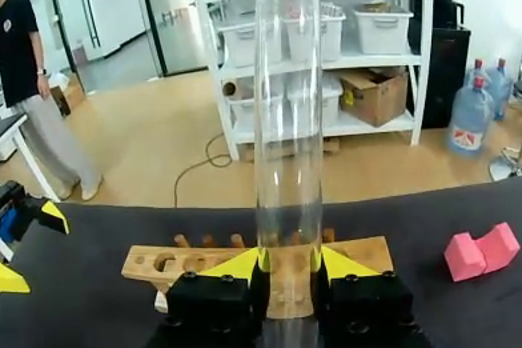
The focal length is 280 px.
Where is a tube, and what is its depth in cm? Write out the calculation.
Position in the image: (286, 87)
Edges: (257, 202), (321, 202)
Span in pixels = 321 - 257 = 64 px
True span ≈ 2.2 cm
Distance from the camera = focal length · true span / span in pixels = 280 · 2.2 / 64 = 9.6 cm
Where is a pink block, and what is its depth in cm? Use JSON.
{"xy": [500, 247], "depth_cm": 24.4}
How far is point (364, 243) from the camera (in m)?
0.223
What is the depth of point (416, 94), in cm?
157.3
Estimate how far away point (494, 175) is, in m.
1.356
